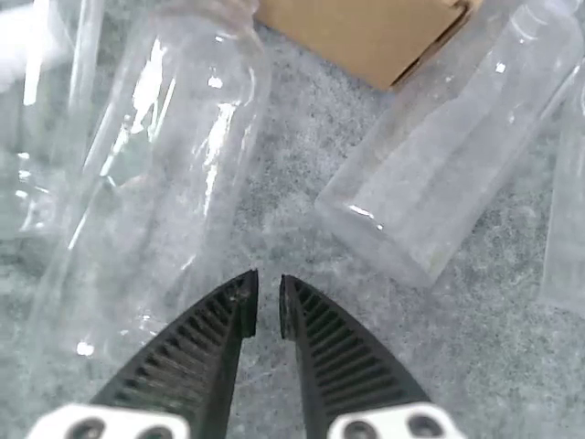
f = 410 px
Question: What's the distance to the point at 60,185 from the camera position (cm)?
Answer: 13.2 cm.

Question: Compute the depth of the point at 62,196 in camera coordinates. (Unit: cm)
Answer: 13.2 cm.

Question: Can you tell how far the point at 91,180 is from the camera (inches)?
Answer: 5.3 in.

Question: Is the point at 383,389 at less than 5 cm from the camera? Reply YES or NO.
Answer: NO.

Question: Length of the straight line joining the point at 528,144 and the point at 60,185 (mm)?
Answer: 164 mm.

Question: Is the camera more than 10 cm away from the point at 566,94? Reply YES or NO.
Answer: YES.

